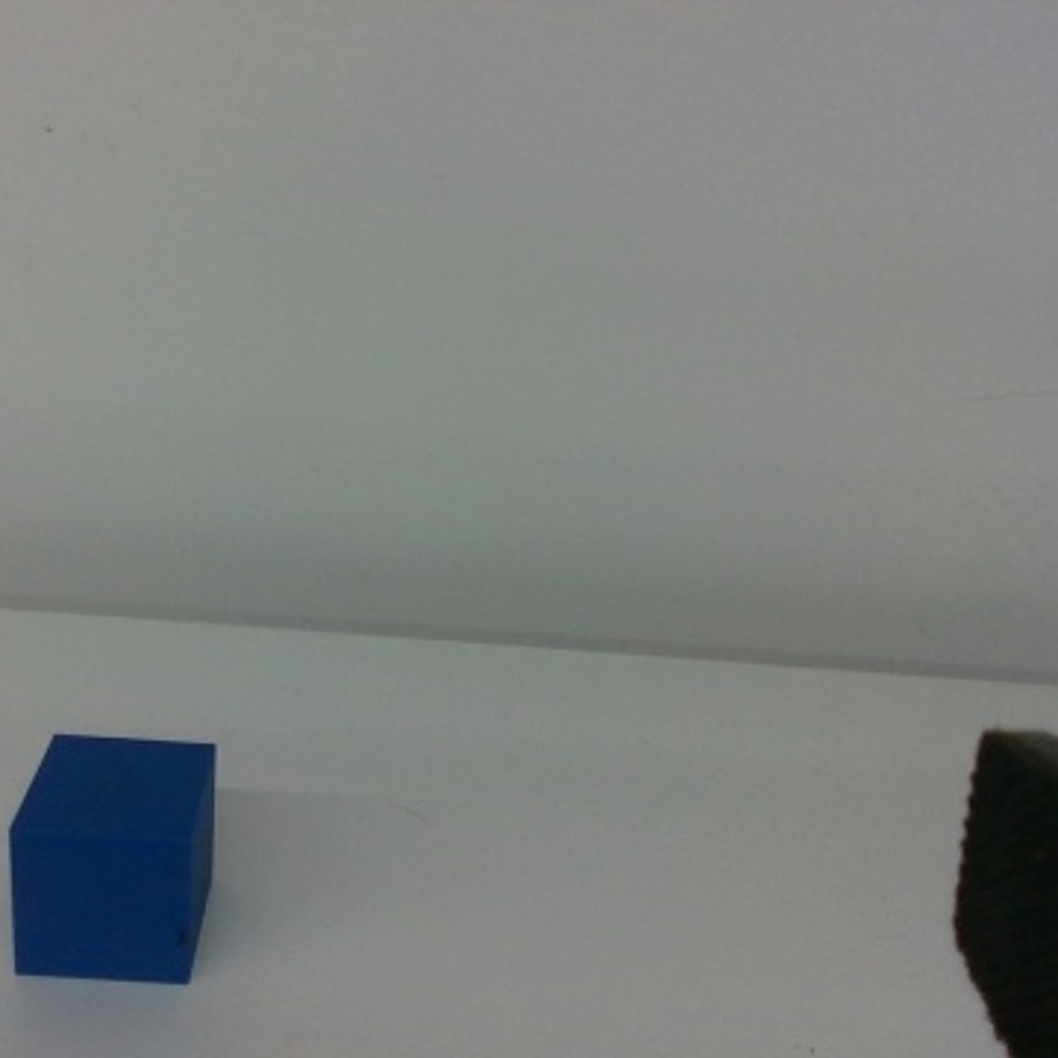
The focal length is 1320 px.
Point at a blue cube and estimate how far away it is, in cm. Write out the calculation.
Pixel: (116, 821)
Endpoints: (103, 975), (117, 738)
Apparent span = √((117 - 103)² + (975 - 738)²) = 237 px
True span ≈ 7.0 cm
Distance = focal length · true span / apparent span = 1320 · 7.0 / 237 = 39.0 cm
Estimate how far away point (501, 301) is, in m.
0.605
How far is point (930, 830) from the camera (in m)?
0.502
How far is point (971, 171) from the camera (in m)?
0.583
